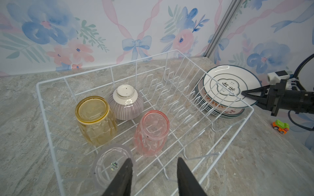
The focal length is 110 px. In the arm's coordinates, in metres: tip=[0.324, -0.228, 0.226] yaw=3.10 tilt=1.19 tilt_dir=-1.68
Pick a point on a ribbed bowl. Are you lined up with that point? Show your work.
Ribbed bowl: pixel (125, 105)
Where the gripper would land if it went straight down: (137, 189)
Error right in the picture ≈ -0.052 m
Error up in the picture ≈ 0.166 m
Picture right, in the arm's axes = (cos(yaw), sin(yaw)) = (cos(3.10), sin(3.10)) = (-0.999, 0.042)
Picture up, in the arm's axes = (-sin(yaw), cos(yaw)) = (-0.042, -0.999)
Move = error right * picture right + error up * picture up = -0.052 * (-0.999, 0.042) + 0.166 * (-0.042, -0.999) = (0.045, -0.168) m
Target = tip + move = (0.324, -0.228) + (0.045, -0.168) = (0.369, -0.396) m
Distance to move = sqrt(0.045^2 + (-0.168)^2) = 0.174 m
Lined up (within 0.02 m)? 0.174 >= 0.02, so no
